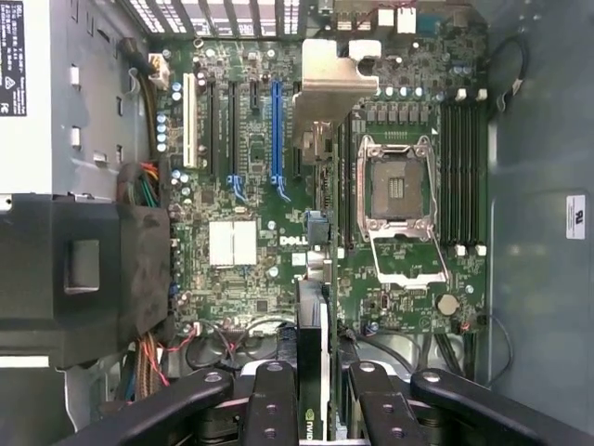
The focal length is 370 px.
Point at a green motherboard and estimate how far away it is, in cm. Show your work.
Pixel: (224, 194)
Edge pixels: (163, 178), (486, 177)
Apparent size = √((486 − 163)² + (178 − 177)²) = 323 px
True size ≈ 31.2 cm
Distance from the camera = focal length × true size ÷ apparent size = 370 × 31.2 ÷ 323 = 35.7 cm
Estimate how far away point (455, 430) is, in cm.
9.3
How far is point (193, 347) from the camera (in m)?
0.353
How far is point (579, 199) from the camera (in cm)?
24.6
